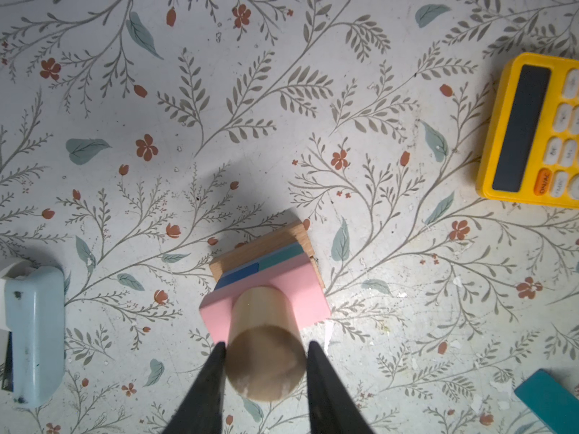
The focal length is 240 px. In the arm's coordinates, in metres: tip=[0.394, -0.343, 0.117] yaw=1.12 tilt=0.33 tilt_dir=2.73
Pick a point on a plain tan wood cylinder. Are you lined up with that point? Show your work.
Plain tan wood cylinder: at (264, 312)
Spot straight below the gripper: (263, 358)
Gap right in the picture ≈ 0.000 m
Gap up in the picture ≈ 0.016 m
Picture right, in the arm's axes = (cos(yaw), sin(yaw)) = (cos(1.12), sin(1.12)) = (0.436, 0.900)
Picture up, in the arm's axes = (-sin(yaw), cos(yaw)) = (-0.900, 0.436)
Move = gap right × picture right + gap up × picture up = 0.000 × (0.436, 0.900) + 0.016 × (-0.900, 0.436) = (-0.014, 0.007) m
New position = tip + move = (0.394, -0.343) + (-0.014, 0.007) = (0.380, -0.336) m
Length of the move = √((-0.014)² + 0.007²) = 0.016 m
Lined up (within 0.02 m)? 0.016 < 0.02, so yes
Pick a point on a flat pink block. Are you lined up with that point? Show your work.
Flat pink block: at (309, 297)
Spot straight below the gripper: (263, 358)
Gap right in the picture ≈ 0.022 m
Gap up in the picture ≈ 0.012 m
Picture right, in the arm's axes = (cos(yaw), sin(yaw)) = (cos(1.12), sin(1.12)) = (0.436, 0.900)
Picture up, in the arm's axes = (-sin(yaw), cos(yaw)) = (-0.900, 0.436)
Move = gap right × picture right + gap up × picture up = 0.022 × (0.436, 0.900) + 0.012 × (-0.900, 0.436) = (-0.001, 0.025) m
New position = tip + move = (0.394, -0.343) + (-0.001, 0.025) = (0.393, -0.318) m
Length of the move = √((-0.001)² + 0.025²) = 0.025 m
Lined up (within 0.02 m)? 0.025 ≥ 0.02, so no
